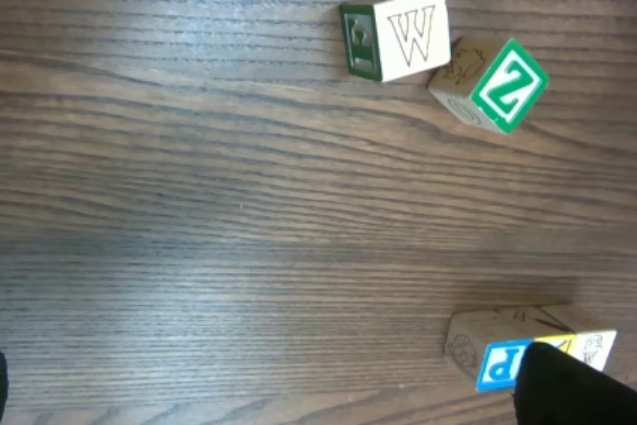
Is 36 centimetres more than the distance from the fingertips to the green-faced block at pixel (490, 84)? yes
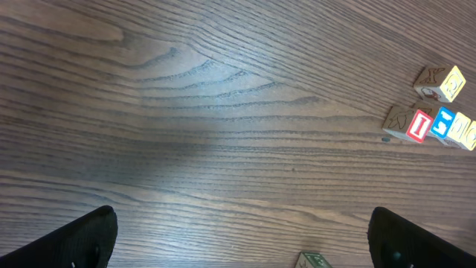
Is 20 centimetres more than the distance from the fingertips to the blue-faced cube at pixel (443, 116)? no
